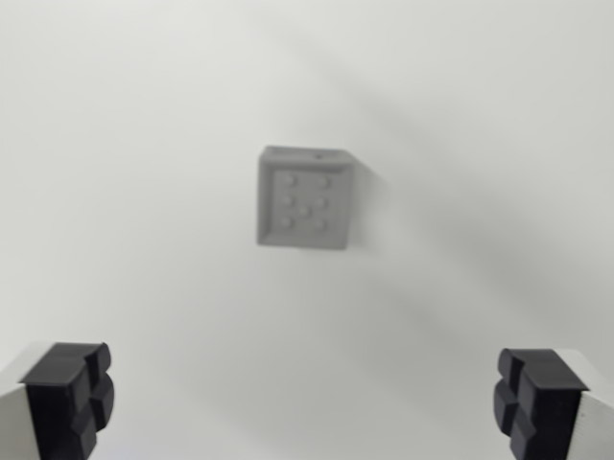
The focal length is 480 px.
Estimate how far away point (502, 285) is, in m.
0.349
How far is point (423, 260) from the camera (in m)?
0.344
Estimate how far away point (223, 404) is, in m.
0.376
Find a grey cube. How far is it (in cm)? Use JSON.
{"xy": [303, 182], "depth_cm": 27.9}
